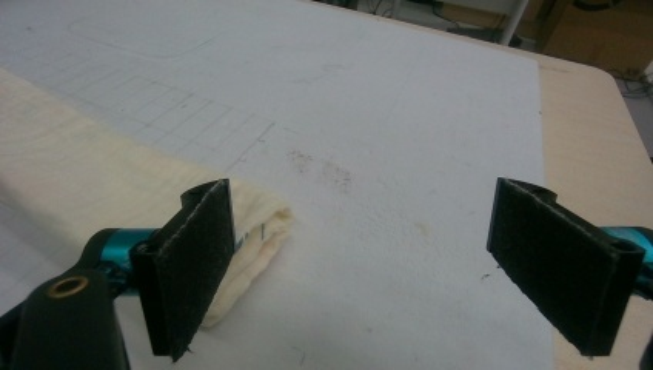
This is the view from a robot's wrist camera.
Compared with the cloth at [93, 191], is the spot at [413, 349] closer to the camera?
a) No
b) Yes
b)
